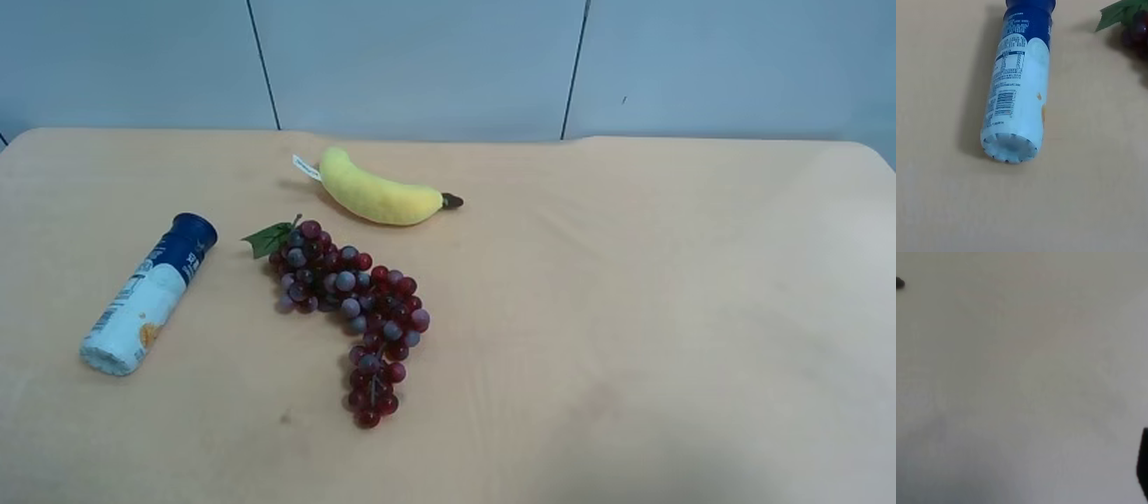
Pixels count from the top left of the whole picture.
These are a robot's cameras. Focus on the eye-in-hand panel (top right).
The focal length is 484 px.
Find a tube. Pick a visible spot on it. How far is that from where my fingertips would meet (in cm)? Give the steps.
Where the fingertips would meet: at (1025, 240), depth ≈ 12.0 cm
Tube: at (1017, 88), depth ≈ 38.6 cm
Forward = object depth − fingertip depth = 38.6 − 12.0 = 26.6 cm
Right of the fingertips ≈ 0.1 cm
Down from the fingertips ≈ -5.9 cm
Distance = √(forward² + right² + down²) = √(26.6² + 0.1² + (-5.9)²) = 27.2 cm
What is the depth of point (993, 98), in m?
0.390
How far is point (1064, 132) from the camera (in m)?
0.424
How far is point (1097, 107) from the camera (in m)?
0.440
